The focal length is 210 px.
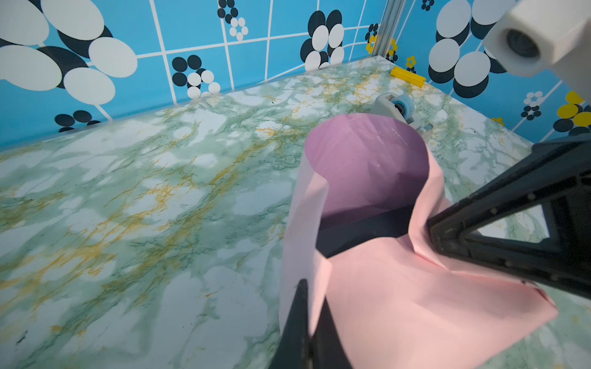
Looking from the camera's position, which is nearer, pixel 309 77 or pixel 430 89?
pixel 309 77

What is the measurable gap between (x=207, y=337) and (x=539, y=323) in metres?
0.231

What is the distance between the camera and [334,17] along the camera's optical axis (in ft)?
1.749

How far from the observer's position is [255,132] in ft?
1.191

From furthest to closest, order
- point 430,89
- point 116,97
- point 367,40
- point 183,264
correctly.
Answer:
point 367,40, point 430,89, point 116,97, point 183,264

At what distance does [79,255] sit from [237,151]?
0.206 meters

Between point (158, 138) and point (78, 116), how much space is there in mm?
140

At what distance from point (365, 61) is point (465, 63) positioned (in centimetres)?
26.0

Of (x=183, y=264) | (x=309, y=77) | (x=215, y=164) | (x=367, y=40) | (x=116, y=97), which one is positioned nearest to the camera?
(x=183, y=264)

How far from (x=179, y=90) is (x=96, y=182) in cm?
21.7

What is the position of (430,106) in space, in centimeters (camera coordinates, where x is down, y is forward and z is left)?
(-15.0, 50.2, -30.3)

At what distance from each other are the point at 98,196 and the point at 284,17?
1.471 feet

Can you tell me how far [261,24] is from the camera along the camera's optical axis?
43.0 centimetres

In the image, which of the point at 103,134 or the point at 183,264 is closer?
the point at 183,264

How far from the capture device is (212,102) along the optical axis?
1.313 ft

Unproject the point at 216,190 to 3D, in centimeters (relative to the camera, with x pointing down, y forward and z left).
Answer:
(2.3, 28.4, 12.1)

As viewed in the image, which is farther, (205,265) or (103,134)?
(103,134)

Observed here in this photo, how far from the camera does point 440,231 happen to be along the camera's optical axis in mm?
117

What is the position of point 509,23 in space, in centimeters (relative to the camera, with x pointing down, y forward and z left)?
(-7.1, 10.5, -10.3)

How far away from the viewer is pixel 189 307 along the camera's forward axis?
0.199 metres

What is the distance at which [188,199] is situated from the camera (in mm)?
270

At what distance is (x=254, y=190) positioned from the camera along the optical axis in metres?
0.291

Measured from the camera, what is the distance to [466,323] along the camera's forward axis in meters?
0.092
